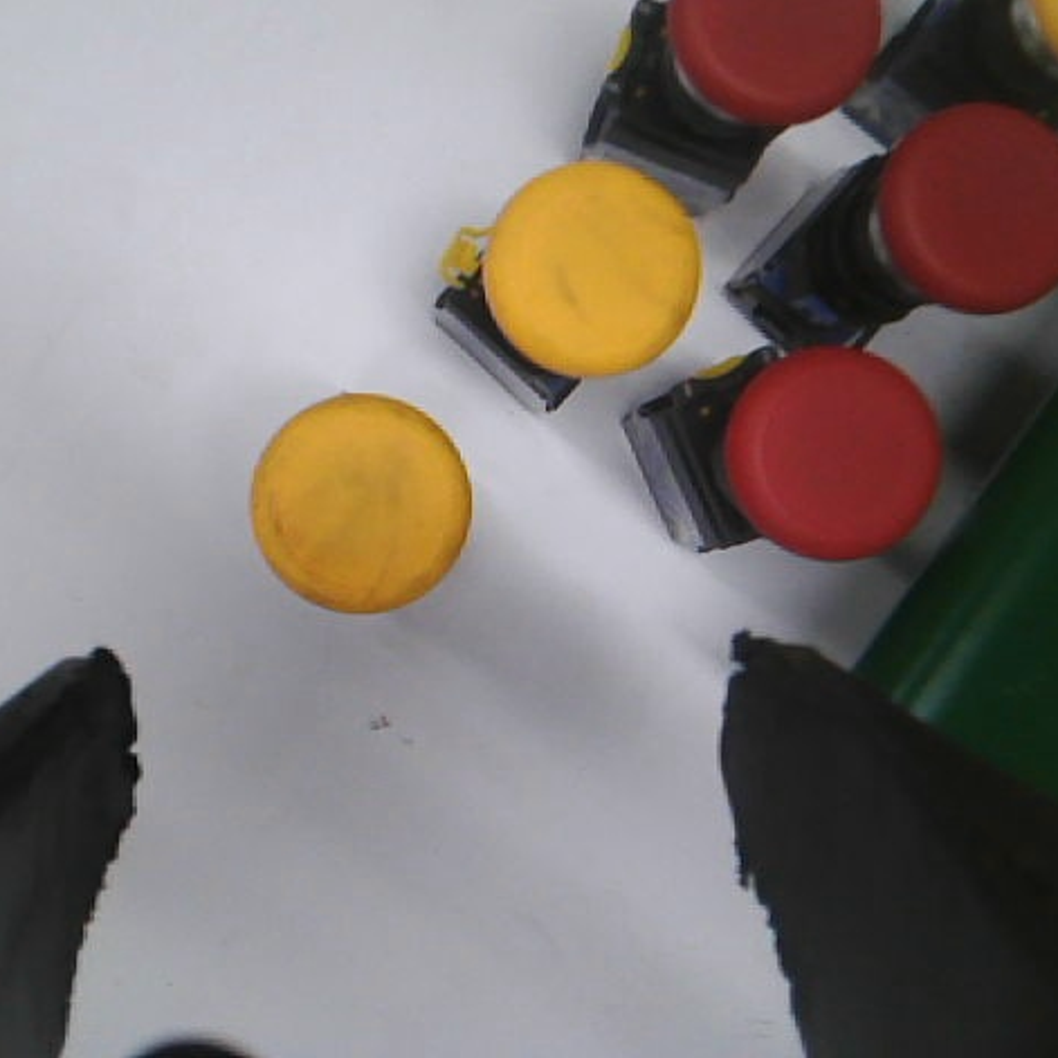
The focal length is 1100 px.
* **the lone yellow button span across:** 3.9 cm
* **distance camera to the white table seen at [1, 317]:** 25.7 cm
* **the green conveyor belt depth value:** 20.8 cm
